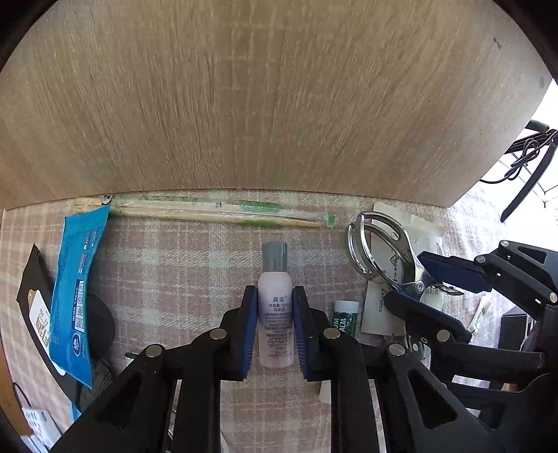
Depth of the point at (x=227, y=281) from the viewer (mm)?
131 millimeters
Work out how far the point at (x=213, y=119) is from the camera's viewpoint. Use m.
0.083 meters
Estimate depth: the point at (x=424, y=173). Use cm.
11.9 centimeters
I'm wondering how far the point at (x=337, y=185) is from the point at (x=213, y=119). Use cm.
8.7 centimeters
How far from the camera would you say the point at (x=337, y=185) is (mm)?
134 millimeters
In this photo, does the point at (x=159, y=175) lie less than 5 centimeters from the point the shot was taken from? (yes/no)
no
